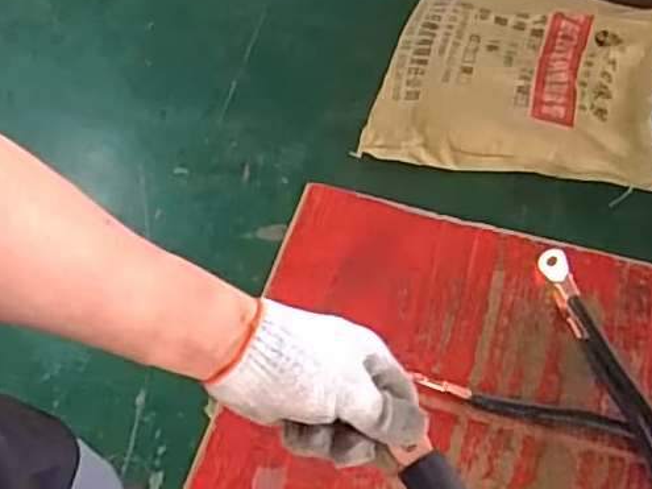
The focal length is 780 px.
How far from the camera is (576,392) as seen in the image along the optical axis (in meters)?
0.669

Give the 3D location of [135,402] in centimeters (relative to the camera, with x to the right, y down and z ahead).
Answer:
(-34.6, 28.8, 147.5)

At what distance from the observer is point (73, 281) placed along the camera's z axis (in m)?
0.431

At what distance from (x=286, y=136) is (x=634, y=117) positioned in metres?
0.745

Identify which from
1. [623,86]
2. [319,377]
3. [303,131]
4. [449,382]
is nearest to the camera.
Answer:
[319,377]

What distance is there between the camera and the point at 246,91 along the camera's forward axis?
180.4 cm

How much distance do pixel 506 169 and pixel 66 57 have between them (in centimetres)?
105.3

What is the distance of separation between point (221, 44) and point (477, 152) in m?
0.726

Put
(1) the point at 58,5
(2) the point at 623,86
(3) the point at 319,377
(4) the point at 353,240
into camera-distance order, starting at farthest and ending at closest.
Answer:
(1) the point at 58,5 > (2) the point at 623,86 > (4) the point at 353,240 > (3) the point at 319,377

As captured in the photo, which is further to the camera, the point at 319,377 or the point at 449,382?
the point at 449,382

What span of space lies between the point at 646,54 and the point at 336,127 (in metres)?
0.684

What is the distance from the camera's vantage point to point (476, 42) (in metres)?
1.641

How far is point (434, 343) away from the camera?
2.328 feet

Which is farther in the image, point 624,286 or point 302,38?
point 302,38

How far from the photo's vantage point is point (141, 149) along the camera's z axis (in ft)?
5.753

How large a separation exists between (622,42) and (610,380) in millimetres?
1150

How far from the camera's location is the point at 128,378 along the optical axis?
1473mm

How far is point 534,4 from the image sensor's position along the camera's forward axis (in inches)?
66.87

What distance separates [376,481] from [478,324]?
0.168m

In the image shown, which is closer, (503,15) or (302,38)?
(503,15)

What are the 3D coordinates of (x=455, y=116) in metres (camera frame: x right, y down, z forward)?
(0.269, -0.266, 1.600)

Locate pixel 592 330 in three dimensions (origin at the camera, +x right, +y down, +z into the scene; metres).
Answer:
(0.241, 0.078, 0.691)

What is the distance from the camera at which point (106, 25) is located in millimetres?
1948
